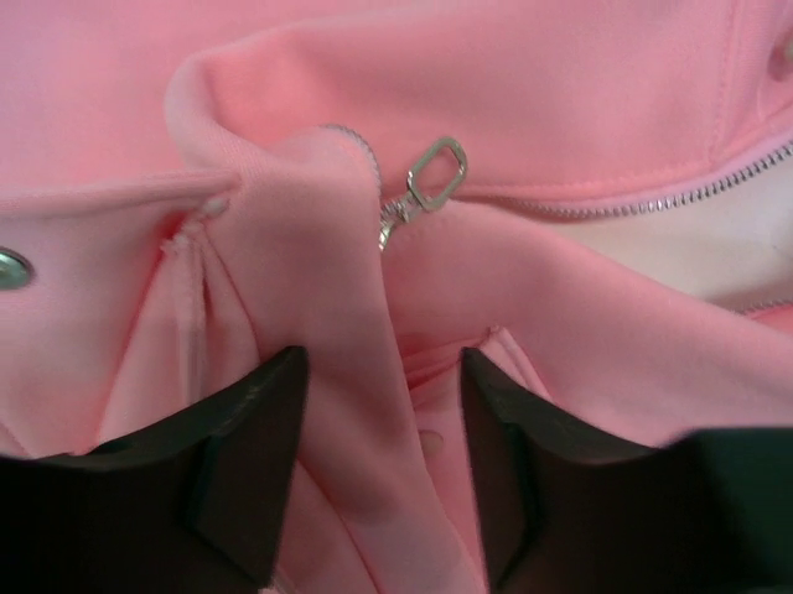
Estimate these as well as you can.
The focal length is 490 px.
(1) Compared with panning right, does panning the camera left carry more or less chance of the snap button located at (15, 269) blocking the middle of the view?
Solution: More.
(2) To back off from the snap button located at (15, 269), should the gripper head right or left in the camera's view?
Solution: Right.
